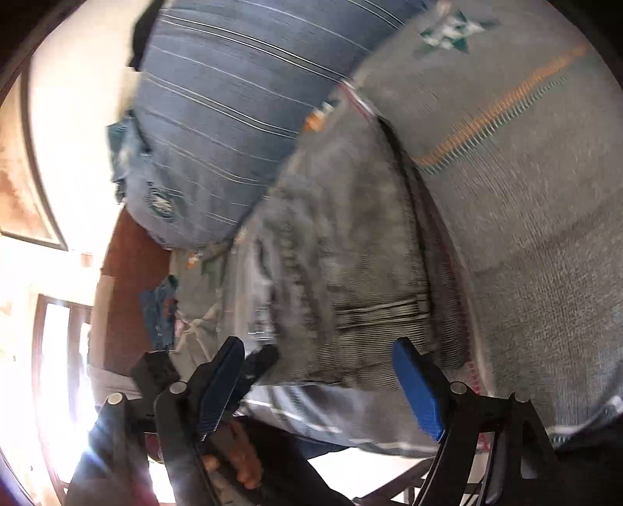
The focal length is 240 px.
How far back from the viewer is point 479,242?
0.11m

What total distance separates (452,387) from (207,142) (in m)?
0.54

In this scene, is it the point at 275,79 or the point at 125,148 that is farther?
the point at 125,148

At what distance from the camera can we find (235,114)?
359 millimetres

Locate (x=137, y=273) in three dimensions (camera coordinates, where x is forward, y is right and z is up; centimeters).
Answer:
(76.3, -69.4, -1.5)

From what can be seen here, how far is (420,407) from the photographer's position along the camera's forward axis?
72mm

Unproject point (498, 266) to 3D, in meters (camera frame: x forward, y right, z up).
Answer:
(0.101, 0.100, 0.001)

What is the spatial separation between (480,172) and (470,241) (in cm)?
4.7

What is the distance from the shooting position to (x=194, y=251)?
77.8 cm

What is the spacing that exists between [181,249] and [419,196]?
883 mm

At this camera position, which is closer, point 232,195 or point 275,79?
point 275,79

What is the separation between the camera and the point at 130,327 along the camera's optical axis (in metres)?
0.68

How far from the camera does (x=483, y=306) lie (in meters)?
0.11

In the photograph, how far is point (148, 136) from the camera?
16.86 inches

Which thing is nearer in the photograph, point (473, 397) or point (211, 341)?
point (473, 397)

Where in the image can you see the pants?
[351,249]

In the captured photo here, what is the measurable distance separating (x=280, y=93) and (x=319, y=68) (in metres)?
0.08

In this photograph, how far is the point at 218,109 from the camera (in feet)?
1.15
